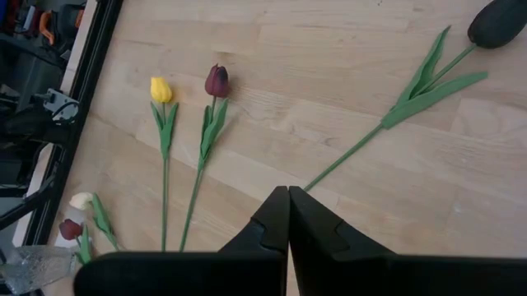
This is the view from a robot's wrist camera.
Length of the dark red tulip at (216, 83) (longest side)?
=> Approximately 43 millimeters.
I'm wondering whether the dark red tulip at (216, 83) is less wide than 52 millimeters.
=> Yes.
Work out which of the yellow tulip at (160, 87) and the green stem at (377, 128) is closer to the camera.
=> The green stem.
